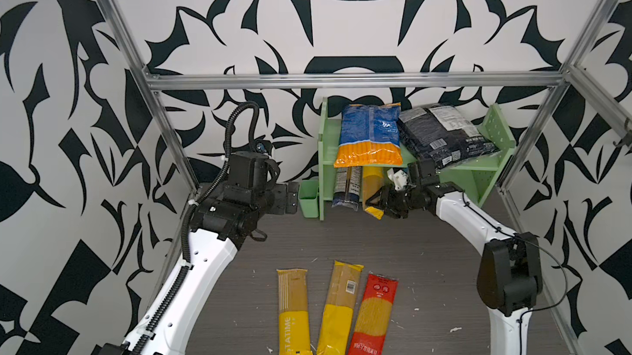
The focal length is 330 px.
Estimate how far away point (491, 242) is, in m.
0.580
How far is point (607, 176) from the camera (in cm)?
81.6
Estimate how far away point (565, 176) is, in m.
0.962
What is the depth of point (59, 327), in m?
0.681
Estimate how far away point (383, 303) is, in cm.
90.9
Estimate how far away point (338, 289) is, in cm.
93.6
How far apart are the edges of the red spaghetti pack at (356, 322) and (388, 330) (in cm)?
8.8
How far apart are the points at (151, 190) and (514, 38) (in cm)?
113.0
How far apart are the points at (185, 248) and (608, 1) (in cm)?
108.0
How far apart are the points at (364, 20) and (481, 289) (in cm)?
71.0
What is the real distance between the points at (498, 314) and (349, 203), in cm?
51.1
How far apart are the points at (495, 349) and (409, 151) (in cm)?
53.4
